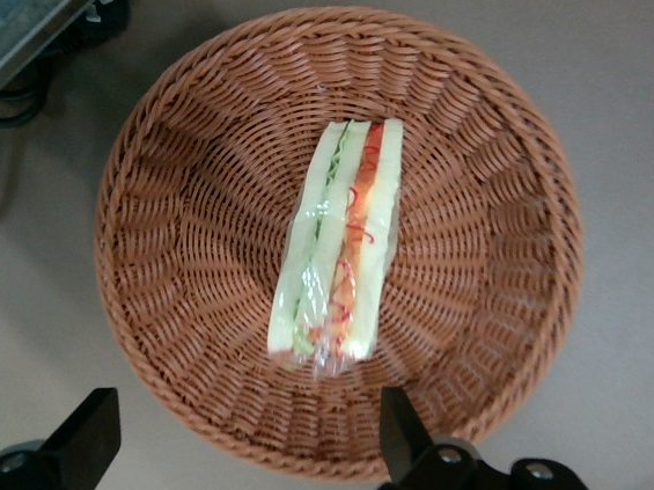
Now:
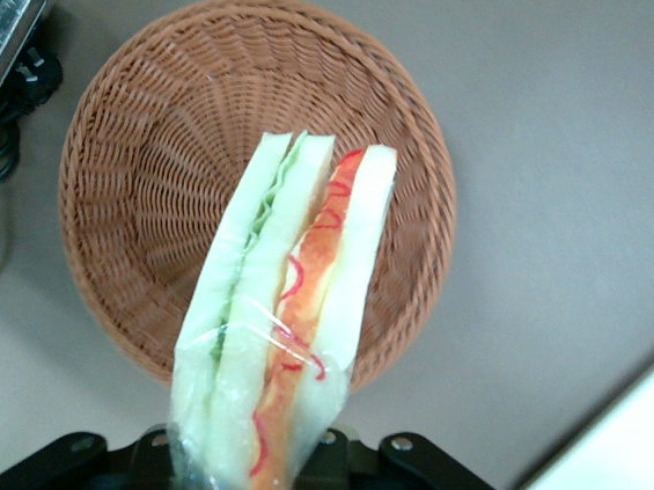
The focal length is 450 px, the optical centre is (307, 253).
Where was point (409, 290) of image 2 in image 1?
[483, 389]
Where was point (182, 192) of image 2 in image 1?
[244, 206]
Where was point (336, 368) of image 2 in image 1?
moved
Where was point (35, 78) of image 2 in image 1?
[98, 19]
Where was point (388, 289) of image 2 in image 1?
[451, 373]
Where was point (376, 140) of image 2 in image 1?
[486, 215]
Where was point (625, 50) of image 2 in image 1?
out of view
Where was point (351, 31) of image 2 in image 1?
[523, 104]
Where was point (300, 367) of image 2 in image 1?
moved
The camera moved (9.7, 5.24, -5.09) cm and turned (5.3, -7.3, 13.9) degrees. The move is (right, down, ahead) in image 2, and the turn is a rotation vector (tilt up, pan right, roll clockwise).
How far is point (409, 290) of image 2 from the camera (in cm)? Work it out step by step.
Match in image 1: (483, 389)
Lens distortion: small
Without the rotation = (483, 389) rotated by (-5.3, 7.3, -13.9) degrees = (595, 387)
Shift in x = 595 − 409 = 186 px
Pixels from centre = 595 − 307 = 288 px
Depth = (focal length × move right − pixels from centre × move ahead) / shift = (450 × 9.7 − 288 × (-5.09)) / 186 = (4365 − (-1465.92)) / 186 = 5830.92 / 186 = 31.3 cm
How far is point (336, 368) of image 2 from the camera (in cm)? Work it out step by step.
Match in image 1: it moved, so can't triangulate
Depth ≈ 10.9 cm
